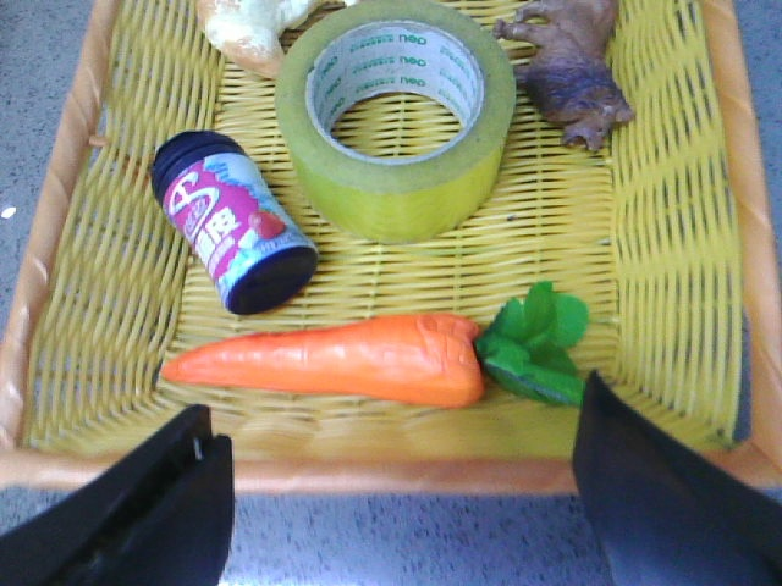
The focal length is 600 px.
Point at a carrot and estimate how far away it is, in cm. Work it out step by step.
Position in the image: (417, 359)
Endpoints: (223, 339), (479, 363)
Size in the image = sqrt((479 - 223)^2 + (363 - 339)^2) = 257 px
Real size: about 11.1 cm
Distance = focal length * real size / size in the image = 600 * 11.1 / 257 = 25.9 cm
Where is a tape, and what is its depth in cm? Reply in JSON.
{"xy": [373, 48], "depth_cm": 30.8}
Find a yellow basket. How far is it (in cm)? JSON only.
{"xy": [644, 226], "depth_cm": 27.6}
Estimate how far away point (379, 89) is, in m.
0.333
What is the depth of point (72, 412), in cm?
24.3
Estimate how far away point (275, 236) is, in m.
0.258
